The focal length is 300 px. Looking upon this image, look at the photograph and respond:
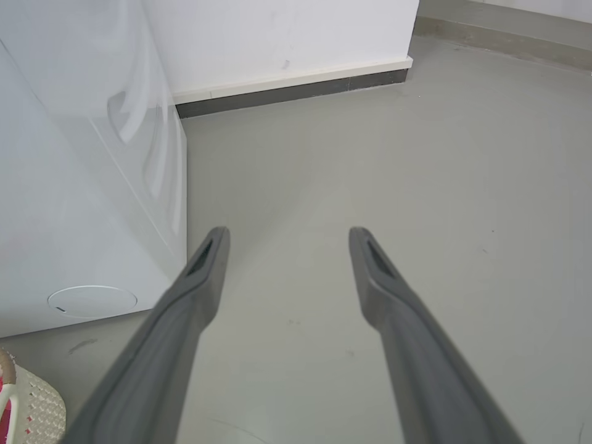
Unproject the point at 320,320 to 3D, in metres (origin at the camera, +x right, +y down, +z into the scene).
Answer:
(0.039, 0.162, 0.505)

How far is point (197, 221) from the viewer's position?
635mm

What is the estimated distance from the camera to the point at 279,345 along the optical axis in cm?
48.1

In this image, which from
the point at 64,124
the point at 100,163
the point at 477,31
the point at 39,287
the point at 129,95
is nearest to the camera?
the point at 64,124

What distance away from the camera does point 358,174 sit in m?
0.706

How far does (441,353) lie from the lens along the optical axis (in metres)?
0.069

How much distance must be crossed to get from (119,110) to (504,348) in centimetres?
64.3

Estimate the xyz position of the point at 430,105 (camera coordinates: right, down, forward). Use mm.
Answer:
(379, -329, 864)

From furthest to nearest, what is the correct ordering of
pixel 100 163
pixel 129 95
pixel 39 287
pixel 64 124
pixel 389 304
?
1. pixel 129 95
2. pixel 39 287
3. pixel 100 163
4. pixel 64 124
5. pixel 389 304

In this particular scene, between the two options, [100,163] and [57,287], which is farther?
[57,287]

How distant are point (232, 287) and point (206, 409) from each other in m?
0.189

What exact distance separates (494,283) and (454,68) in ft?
2.540

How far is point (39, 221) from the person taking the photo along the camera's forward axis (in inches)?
11.26

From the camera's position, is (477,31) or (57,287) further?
(477,31)

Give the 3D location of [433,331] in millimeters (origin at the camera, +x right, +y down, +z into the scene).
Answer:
(33, 26, 74)

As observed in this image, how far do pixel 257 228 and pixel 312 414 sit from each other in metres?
0.339

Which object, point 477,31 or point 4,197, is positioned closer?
point 4,197

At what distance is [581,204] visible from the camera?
25.11 inches

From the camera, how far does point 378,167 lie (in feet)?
2.360

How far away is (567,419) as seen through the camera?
1.357 feet

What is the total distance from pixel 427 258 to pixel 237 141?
1.756ft

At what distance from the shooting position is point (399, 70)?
893 millimetres
